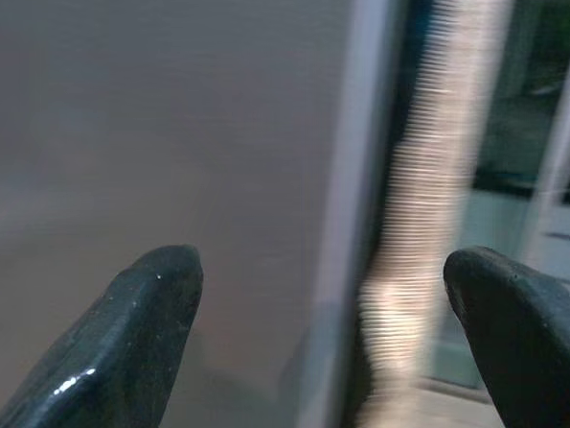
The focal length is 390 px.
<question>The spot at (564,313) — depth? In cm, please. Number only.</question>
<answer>6.3</answer>
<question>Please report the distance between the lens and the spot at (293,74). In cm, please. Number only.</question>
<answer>14.5</answer>
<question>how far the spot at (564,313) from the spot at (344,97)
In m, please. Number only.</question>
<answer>0.101</answer>
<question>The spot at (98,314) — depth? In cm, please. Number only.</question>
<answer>6.5</answer>
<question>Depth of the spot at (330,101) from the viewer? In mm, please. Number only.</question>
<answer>144</answer>
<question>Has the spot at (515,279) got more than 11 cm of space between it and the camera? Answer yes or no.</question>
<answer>no</answer>
